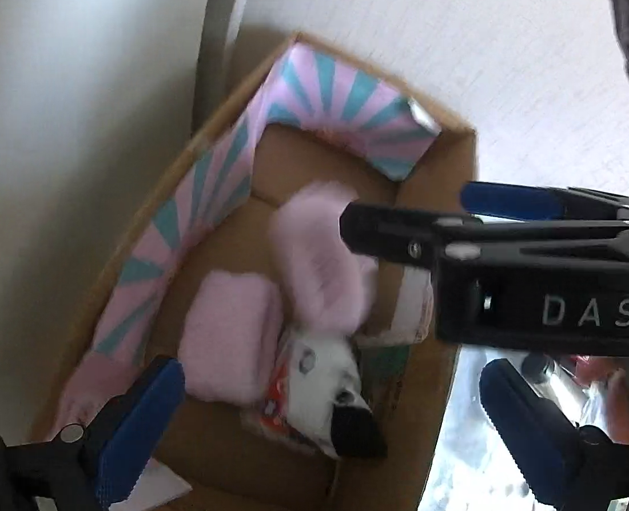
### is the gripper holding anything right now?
no, there's nothing held between its blue-padded jaws.

### Which is nearer to the camera, would you say: pixel (565, 171) or pixel (294, 379)?
Pixel (294, 379)

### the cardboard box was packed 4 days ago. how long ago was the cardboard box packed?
it was packed 4 days ago.

### Distance from camera to the pink folded sock near (227, 333) minus distance to the cardboard box near (395, 491): what is it?
5.0 centimeters

### Determine whether the box floor near (223, 443) is located at a distance greater than 12 centimeters from the camera. Answer yes or no.
Yes

### Of pixel (478, 86) and pixel (159, 242), which is a longer way from the camera?
Pixel (478, 86)

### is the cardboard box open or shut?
open at the top

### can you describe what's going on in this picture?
a black gripper with blue pads is hovering over a brown cardboard box. inside there are fuzzy pink bundles and a white and black item, with a pink and teal striped strip along the sides. some shiny clear plastic stuff sits off to the right.

